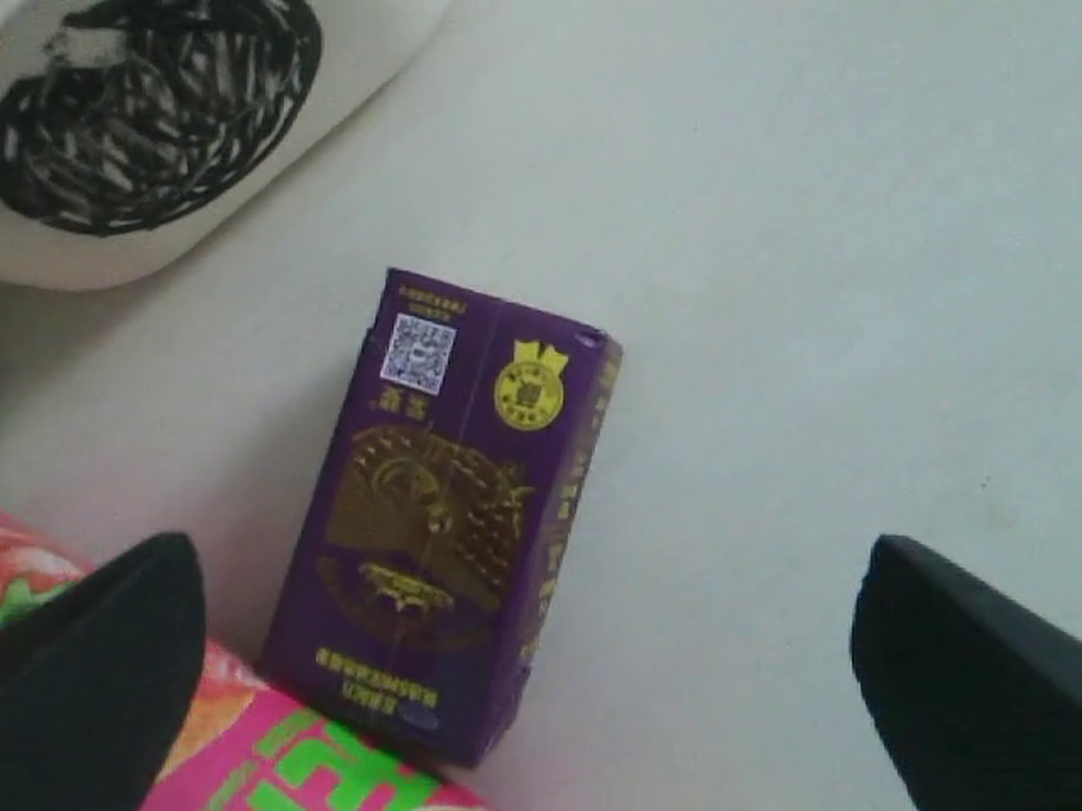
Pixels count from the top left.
narrower than 9 centimeters, the dark purple carton? Yes or no? yes
Camera distance of the dark purple carton? Reply in plain English. It's roughly 15.9 centimeters from the lens.
Give an estimate of the overall length of the dark purple carton. Reply in plain English. I'd say 8.5 centimeters.
